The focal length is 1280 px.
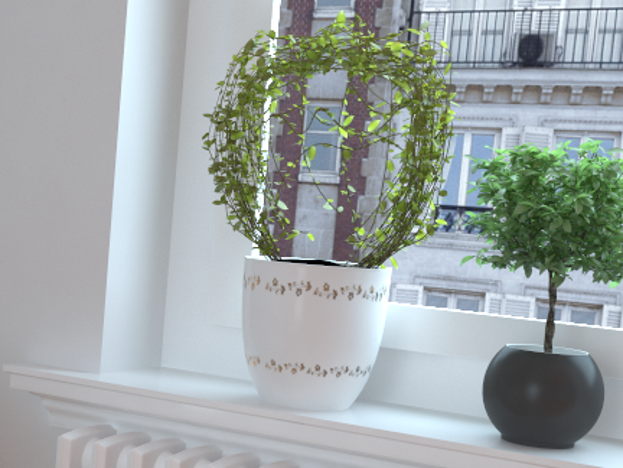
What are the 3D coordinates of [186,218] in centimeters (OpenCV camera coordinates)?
(-21, -3, 215)

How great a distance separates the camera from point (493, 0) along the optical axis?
1921mm

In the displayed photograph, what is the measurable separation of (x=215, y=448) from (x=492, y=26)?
28.9 inches

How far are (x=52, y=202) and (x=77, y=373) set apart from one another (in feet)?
0.93

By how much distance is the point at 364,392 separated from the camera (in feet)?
6.58

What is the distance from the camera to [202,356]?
2.13 metres

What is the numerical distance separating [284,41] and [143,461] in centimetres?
71

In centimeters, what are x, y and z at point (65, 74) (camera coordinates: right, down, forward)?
(-39, -26, 204)

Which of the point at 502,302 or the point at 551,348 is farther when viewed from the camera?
the point at 502,302

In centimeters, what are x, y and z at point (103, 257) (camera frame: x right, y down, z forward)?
(-33, 4, 200)

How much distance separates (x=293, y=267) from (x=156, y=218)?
1.33 feet

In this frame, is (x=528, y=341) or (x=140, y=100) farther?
(x=140, y=100)

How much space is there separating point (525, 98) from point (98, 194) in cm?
66

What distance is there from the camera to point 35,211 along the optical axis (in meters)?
2.06

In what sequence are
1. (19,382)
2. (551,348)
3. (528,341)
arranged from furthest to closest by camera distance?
(19,382) → (528,341) → (551,348)

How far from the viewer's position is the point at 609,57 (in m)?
1.85

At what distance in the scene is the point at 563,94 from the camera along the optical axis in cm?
187

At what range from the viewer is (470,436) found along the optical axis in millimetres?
1734

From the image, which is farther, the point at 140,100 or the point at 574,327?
the point at 140,100

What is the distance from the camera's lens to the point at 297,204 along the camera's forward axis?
205 centimetres

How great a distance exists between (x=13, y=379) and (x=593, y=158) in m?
0.94

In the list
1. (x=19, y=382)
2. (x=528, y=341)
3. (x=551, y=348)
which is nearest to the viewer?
(x=551, y=348)

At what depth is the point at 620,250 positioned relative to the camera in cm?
174
